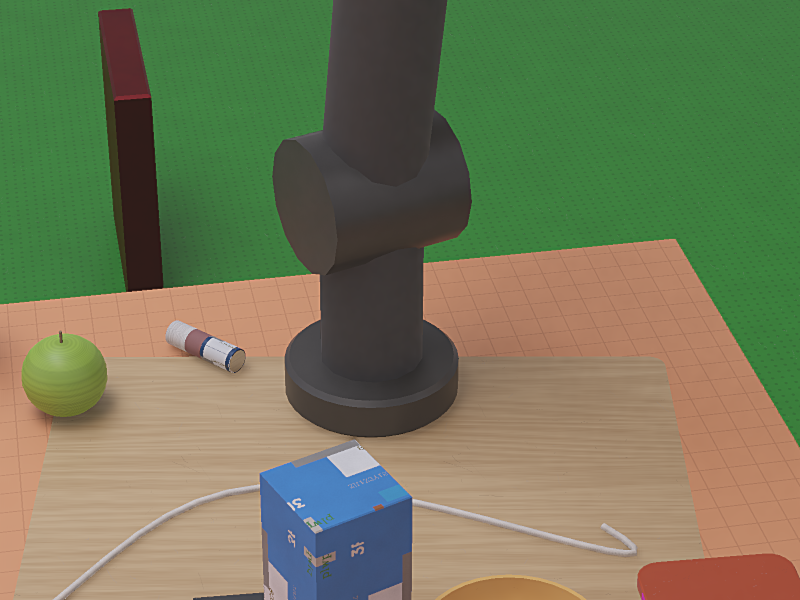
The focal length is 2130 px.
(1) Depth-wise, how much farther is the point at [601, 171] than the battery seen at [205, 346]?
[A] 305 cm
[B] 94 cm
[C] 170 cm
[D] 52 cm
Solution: [C] 170 cm
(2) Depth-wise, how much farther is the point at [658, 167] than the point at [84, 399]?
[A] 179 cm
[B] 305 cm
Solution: [A] 179 cm
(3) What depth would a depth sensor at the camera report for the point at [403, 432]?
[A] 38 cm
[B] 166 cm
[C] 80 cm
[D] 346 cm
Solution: [B] 166 cm
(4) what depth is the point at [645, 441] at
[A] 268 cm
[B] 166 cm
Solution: [B] 166 cm
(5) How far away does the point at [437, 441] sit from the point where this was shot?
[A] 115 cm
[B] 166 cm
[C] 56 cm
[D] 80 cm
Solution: [B] 166 cm
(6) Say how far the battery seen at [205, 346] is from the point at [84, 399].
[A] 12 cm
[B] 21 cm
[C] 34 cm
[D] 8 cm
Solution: [A] 12 cm
